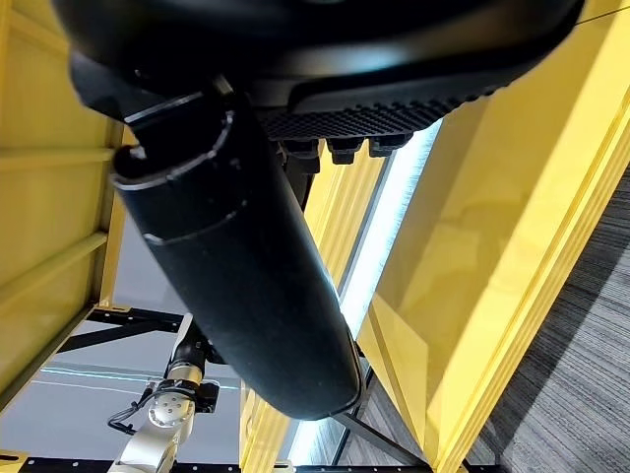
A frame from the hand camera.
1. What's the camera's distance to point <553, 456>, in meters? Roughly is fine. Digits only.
0.57
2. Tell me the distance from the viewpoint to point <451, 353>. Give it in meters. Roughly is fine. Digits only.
0.56
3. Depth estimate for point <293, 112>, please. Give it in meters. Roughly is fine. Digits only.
0.06
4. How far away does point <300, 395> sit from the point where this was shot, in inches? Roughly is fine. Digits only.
3
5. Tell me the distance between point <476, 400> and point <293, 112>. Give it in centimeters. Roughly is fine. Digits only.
58
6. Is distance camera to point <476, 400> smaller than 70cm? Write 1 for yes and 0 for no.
1
